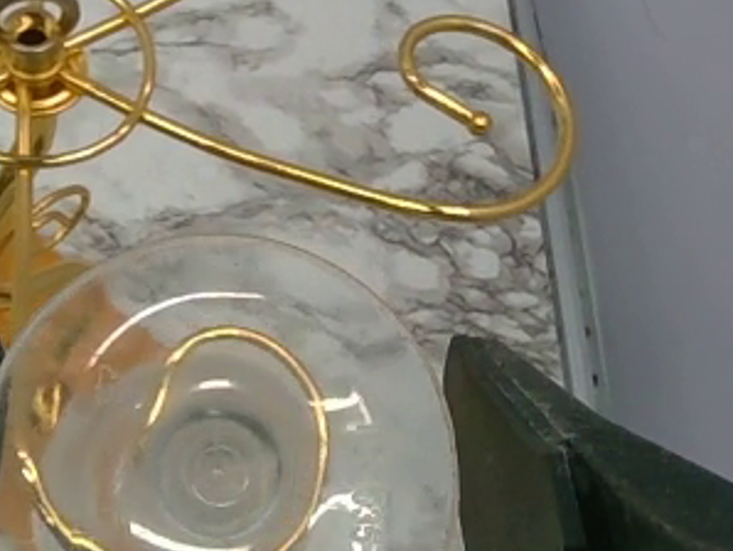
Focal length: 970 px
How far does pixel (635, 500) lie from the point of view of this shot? 8.6 cm
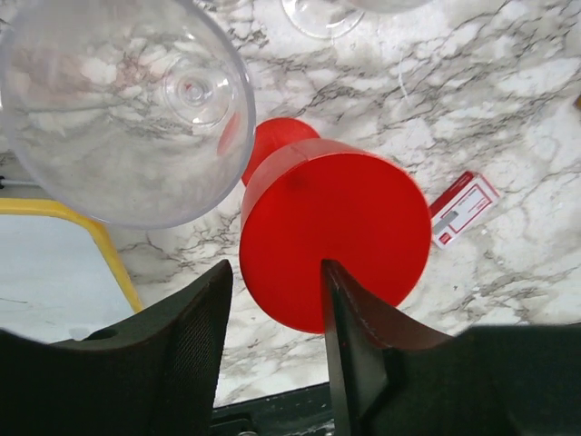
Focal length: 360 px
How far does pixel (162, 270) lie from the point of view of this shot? 31.9 cm
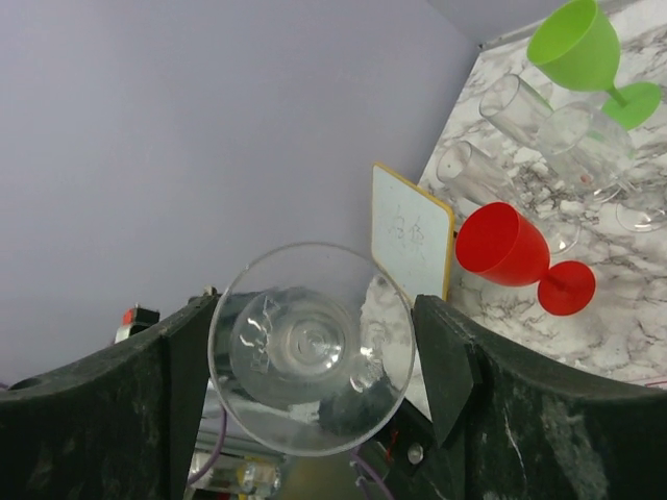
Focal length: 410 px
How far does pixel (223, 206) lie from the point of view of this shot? 79.1 cm
